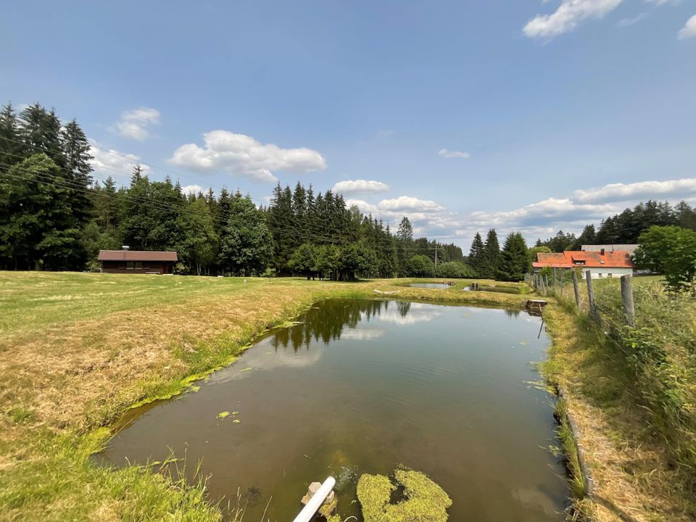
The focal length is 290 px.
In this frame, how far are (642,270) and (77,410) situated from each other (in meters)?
78.7

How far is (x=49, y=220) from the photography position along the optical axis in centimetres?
3341

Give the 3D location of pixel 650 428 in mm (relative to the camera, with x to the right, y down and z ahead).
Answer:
(4664, 2586, 4516)

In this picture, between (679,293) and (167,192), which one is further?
(167,192)

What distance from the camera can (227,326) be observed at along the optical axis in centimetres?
1291

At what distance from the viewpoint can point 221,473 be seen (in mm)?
4629

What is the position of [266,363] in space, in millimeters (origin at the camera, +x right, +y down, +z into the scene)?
(-2827, 3555, 10156)

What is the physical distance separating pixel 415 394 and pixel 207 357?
694 centimetres

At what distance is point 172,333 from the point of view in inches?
400

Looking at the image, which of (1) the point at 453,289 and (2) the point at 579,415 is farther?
(1) the point at 453,289

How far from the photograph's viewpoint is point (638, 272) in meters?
57.5

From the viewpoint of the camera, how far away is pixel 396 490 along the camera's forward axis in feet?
14.4

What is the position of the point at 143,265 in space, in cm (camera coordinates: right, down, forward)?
(-2671, 61, 3822)

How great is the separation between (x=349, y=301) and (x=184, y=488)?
23569 mm

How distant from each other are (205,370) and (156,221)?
43.7m

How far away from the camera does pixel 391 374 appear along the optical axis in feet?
30.0

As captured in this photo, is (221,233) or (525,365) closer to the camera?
(525,365)

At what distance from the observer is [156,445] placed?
5422 mm

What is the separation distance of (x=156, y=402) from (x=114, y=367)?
1527mm

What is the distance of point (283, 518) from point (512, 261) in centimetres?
6392

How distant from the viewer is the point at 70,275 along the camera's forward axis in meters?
25.1

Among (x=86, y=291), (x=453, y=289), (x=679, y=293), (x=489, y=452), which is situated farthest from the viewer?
(x=453, y=289)

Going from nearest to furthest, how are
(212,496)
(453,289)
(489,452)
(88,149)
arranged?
(212,496) < (489,452) < (453,289) < (88,149)
